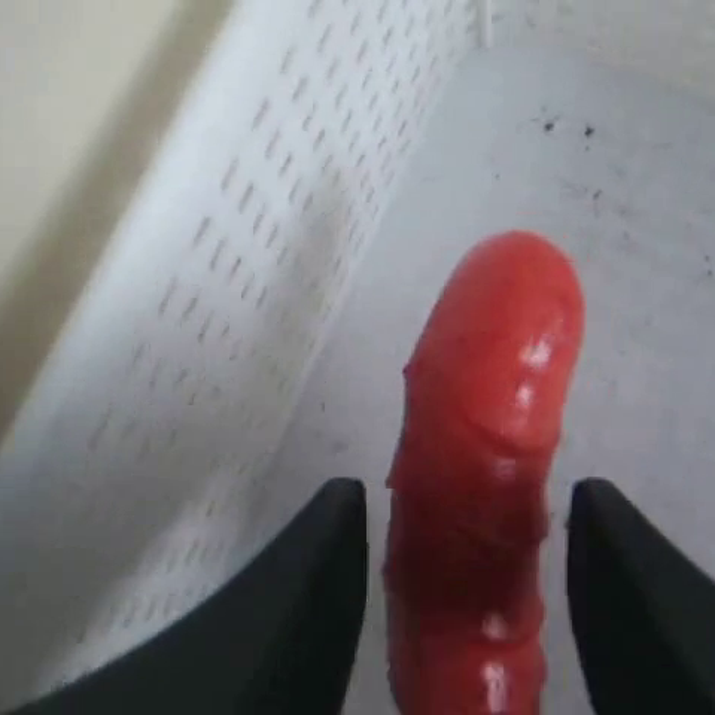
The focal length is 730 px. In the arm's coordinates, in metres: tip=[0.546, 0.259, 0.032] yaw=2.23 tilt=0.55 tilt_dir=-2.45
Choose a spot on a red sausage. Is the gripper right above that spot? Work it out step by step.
Red sausage: at (490, 388)
Going straight down, the gripper lands at: (473, 534)
Gap right in the picture ≈ 0.001 m
Gap up in the picture ≈ 0.021 m
Picture right, in the arm's axes = (cos(yaw), sin(yaw)) = (cos(2.23), sin(2.23)) = (-0.612, 0.790)
Picture up, in the arm's axes = (-sin(yaw), cos(yaw)) = (-0.790, -0.612)
Move = gap right · picture right + gap up · picture up = 0.001 · (-0.612, 0.790) + 0.021 · (-0.790, -0.612) = (-0.017, -0.012) m
New position = tip + move = (0.546, 0.259) + (-0.017, -0.012) = (0.529, 0.247) m
Length of the move = √((-0.017)² + (-0.012)²) = 0.021 m
Lined up (within 0.02 m)? 0.021 ≥ 0.02, so no
